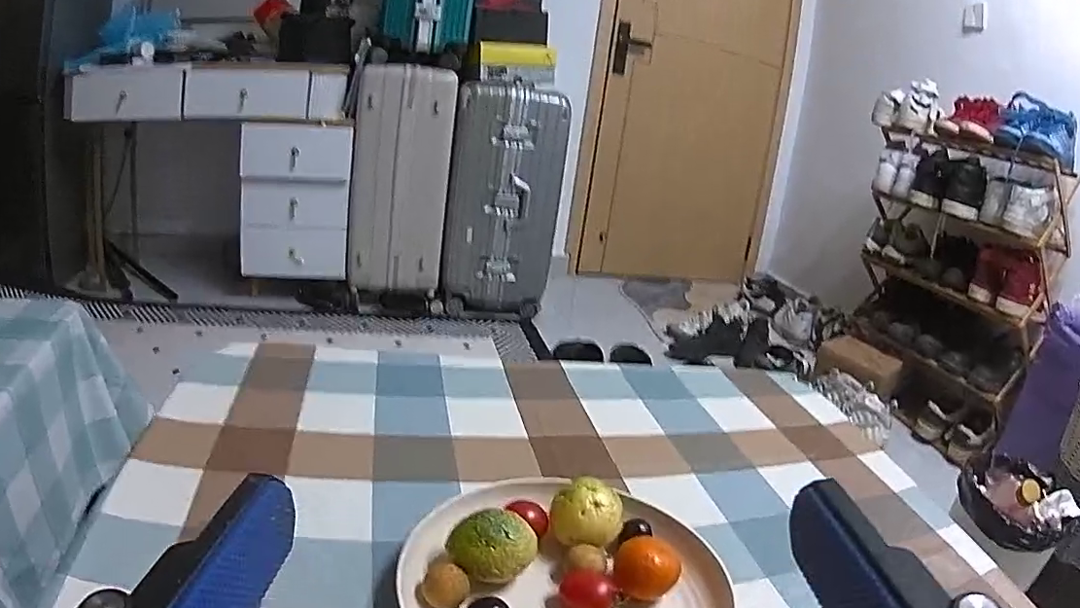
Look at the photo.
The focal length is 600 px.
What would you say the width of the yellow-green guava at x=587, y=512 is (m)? Just about 0.047 m.
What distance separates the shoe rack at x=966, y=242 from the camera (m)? Approximately 1.469 m.
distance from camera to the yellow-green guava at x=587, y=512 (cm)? Its depth is about 35.8 cm.
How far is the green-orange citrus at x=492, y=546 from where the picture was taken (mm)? It's roughly 319 mm from the lens.
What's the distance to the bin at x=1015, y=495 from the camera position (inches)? 26.6 in.
